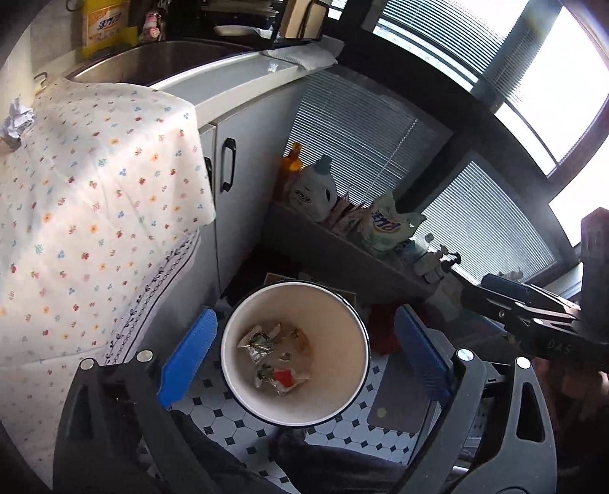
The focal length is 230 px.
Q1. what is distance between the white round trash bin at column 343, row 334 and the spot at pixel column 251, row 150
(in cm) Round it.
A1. Close to 40 centimeters.

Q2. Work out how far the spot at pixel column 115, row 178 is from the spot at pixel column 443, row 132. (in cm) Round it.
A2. About 74 centimeters, straight-line.

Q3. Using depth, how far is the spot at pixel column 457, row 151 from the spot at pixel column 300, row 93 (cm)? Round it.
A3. Straight line: 49 centimeters.

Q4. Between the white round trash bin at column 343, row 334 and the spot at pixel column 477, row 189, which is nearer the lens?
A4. Closer: the white round trash bin at column 343, row 334

